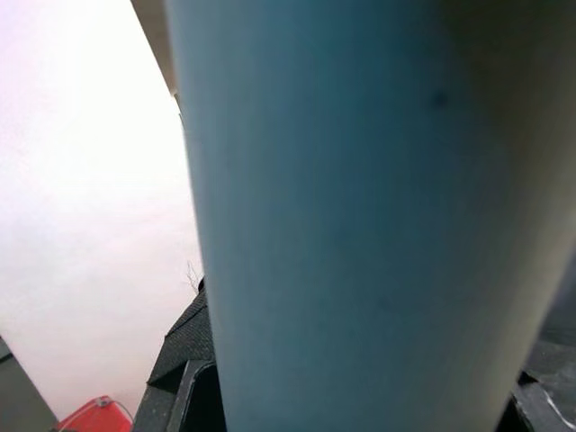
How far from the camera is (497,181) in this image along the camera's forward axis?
0.044 metres

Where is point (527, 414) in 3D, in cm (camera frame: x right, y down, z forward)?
(3.9, 3.3, 6.0)

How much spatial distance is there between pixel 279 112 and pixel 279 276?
2.3 centimetres

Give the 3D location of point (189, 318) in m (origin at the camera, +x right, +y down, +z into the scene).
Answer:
(-0.021, 0.022, 0.076)

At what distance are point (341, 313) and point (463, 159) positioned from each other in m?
0.026

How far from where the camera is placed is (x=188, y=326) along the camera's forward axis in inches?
2.87

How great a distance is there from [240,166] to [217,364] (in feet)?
0.123

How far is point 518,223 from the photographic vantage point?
1.85 inches

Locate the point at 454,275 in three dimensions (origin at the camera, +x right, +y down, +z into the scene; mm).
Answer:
(22, 8, 48)

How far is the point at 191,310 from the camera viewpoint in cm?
7.8

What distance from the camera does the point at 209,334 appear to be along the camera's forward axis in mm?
69

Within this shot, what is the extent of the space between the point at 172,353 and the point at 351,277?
0.132ft

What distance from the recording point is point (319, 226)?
0.047m

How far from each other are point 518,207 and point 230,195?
0.038m

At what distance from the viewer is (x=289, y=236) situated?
4.9 centimetres

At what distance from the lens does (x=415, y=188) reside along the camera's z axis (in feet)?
0.142

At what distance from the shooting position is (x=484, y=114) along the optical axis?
0.134ft

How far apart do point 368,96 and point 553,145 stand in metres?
0.024
